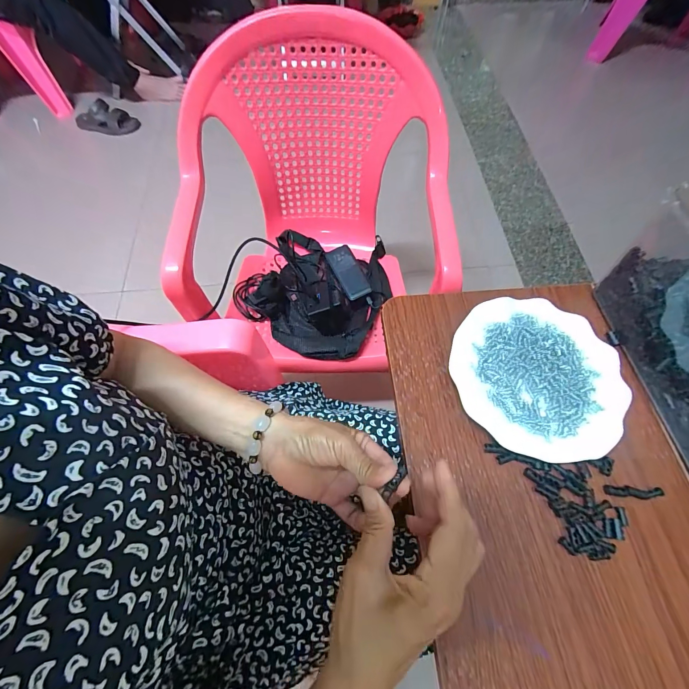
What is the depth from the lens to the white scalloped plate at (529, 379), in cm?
37.3
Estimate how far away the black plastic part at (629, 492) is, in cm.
33.2
